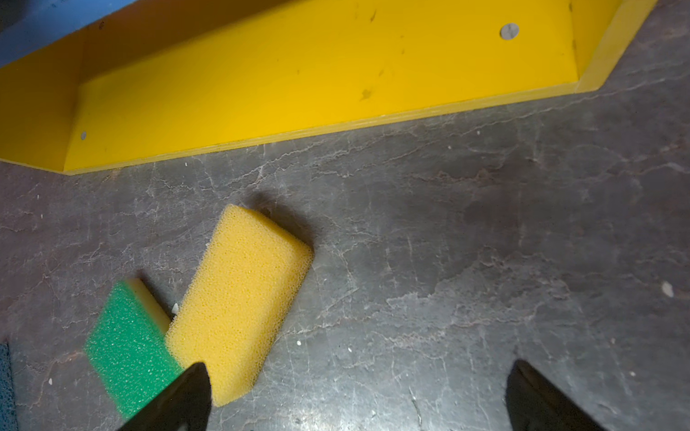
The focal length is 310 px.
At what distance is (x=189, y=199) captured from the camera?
0.280m

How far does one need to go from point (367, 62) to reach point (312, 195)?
0.310 feet

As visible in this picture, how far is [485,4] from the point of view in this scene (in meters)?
0.178

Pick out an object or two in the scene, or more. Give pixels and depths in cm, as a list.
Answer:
- yellow bottom board (323, 75): 22.1 cm
- bright green sponge (130, 348): 25.6 cm

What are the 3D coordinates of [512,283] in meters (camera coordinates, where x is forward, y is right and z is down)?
(0.165, 0.092, 0.034)

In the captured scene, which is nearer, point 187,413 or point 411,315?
point 187,413

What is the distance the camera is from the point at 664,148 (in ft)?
0.475

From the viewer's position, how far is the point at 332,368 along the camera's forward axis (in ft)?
0.664

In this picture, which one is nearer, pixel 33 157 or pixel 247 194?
pixel 247 194

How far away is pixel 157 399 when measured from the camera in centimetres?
8.0

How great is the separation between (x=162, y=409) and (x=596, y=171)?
204 millimetres

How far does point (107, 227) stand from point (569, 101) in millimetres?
412

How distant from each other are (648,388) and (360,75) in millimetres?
219

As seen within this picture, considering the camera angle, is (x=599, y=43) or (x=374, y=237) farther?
(x=374, y=237)

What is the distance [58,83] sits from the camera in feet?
1.152

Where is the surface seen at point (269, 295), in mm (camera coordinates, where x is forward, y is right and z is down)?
(200, -48, 48)

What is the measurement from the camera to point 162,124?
29.3 cm

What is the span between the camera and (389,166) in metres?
0.204
